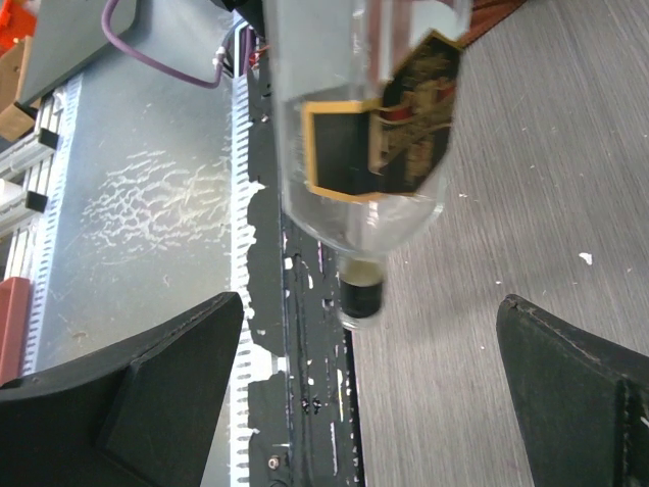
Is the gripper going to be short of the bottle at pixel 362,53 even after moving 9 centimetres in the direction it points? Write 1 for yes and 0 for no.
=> 0
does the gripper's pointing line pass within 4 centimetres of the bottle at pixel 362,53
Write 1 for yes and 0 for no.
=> 0
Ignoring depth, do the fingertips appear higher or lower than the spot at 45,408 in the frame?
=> higher
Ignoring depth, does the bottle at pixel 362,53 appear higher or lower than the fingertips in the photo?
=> higher
